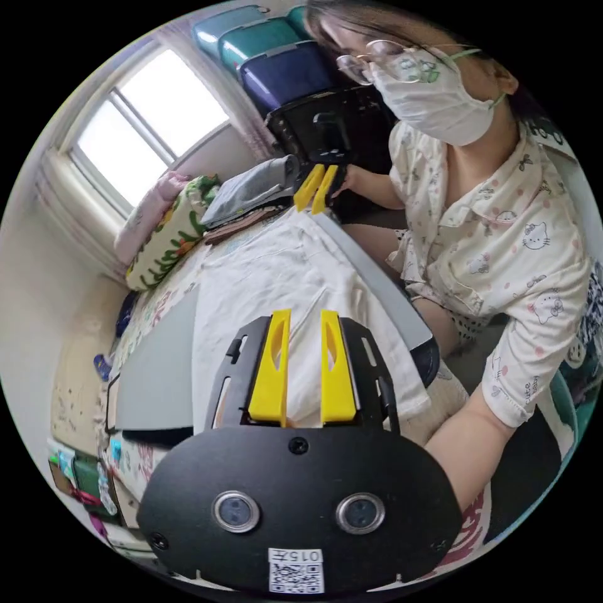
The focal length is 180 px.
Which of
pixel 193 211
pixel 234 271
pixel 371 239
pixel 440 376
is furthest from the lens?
pixel 193 211

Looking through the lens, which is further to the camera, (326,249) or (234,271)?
(234,271)

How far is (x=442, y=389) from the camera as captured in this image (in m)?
0.32

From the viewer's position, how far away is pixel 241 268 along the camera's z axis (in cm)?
72.2

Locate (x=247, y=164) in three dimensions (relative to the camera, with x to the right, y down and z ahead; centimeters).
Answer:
(-67.4, -170.9, 165.2)

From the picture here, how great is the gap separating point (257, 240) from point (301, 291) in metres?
0.44

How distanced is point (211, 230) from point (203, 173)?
1358 millimetres

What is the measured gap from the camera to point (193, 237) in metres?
1.40

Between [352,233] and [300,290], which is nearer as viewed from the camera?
[300,290]

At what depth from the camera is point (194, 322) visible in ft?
2.32

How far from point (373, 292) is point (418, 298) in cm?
51.1

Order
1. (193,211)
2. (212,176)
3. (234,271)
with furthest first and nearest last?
1. (212,176)
2. (193,211)
3. (234,271)

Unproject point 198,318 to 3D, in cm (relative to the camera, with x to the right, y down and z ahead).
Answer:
(-46.0, 5.1, 69.4)

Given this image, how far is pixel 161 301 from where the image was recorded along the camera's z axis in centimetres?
119.4

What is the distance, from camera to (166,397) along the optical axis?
57.4 centimetres

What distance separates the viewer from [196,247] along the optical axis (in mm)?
1419

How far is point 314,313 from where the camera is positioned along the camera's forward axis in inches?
17.74

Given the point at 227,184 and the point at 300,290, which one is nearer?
the point at 300,290

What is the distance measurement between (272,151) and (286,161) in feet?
3.56

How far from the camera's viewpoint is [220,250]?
1.01 metres

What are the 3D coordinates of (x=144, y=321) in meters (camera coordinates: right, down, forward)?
(-1.522, 0.134, 1.279)

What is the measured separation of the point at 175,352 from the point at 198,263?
683 millimetres

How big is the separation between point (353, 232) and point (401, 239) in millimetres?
290
